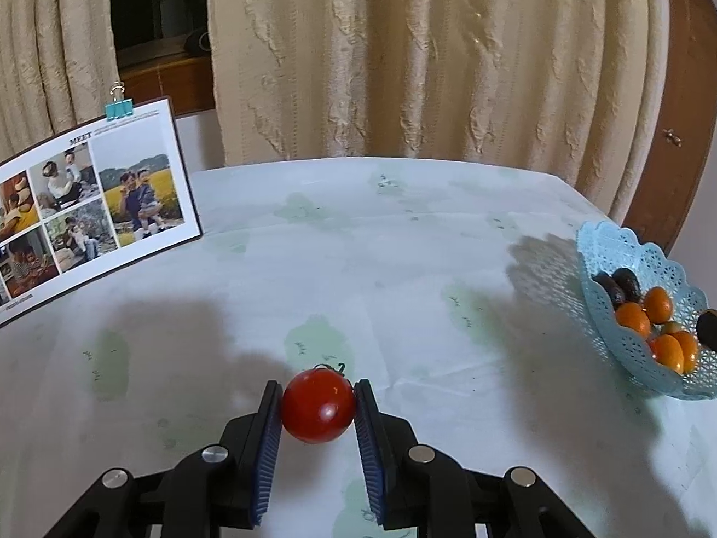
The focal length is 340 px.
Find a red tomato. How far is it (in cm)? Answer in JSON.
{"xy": [319, 406], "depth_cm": 10.8}
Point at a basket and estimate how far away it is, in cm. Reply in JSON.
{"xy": [595, 250], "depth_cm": 25.1}
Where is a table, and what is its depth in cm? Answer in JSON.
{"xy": [376, 250], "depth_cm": 29.0}
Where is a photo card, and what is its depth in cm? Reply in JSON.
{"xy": [64, 217], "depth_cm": 23.2}
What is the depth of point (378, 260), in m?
0.280
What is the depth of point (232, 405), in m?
0.185
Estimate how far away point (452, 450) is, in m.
0.163
